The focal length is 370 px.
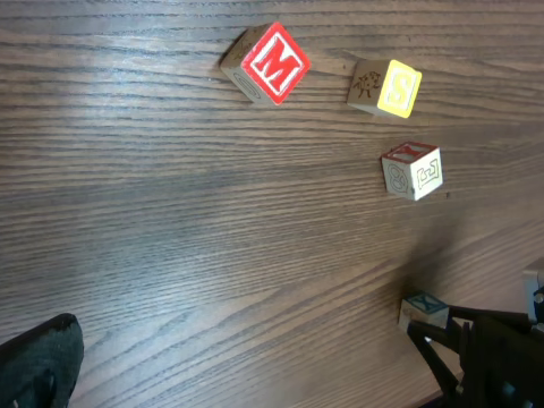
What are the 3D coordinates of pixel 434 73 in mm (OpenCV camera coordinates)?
(124, -100, 280)

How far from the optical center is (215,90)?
207mm

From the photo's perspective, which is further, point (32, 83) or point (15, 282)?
point (15, 282)

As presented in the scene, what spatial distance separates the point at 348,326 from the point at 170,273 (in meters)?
0.172

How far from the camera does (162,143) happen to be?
202 millimetres

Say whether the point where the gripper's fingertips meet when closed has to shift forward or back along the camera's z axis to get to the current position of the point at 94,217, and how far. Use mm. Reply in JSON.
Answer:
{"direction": "forward", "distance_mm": 102}

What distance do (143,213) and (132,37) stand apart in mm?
92

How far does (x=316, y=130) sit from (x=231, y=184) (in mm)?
68

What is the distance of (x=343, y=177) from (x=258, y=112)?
0.274ft

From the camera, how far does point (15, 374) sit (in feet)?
0.207

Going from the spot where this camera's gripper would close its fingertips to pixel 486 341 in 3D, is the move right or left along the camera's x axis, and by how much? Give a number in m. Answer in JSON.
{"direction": "right", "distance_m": 0.047}

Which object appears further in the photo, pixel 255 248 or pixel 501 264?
pixel 501 264

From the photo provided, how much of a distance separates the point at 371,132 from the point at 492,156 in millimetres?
155

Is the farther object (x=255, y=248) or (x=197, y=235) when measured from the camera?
(x=255, y=248)

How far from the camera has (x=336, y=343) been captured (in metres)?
0.319

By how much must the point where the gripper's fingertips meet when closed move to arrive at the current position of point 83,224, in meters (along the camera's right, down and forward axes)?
(-0.099, -0.023, 0.100)

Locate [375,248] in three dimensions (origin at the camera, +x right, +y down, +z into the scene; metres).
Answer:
(0.086, 0.037, 0.307)

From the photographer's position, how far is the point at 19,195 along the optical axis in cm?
17.8

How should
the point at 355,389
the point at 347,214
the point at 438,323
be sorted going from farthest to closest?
the point at 355,389
the point at 438,323
the point at 347,214

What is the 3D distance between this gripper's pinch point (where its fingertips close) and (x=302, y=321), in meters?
0.207

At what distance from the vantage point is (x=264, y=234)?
9.89 inches

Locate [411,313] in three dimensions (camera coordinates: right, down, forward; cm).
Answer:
(12.7, 9.9, 33.4)

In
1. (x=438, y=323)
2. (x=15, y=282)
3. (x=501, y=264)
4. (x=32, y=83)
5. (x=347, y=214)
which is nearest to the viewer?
(x=32, y=83)

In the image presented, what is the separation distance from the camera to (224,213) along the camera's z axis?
9.16 inches

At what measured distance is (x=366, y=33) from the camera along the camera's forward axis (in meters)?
0.242

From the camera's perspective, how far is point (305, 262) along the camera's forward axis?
27.6cm

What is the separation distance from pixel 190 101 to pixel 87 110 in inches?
2.07
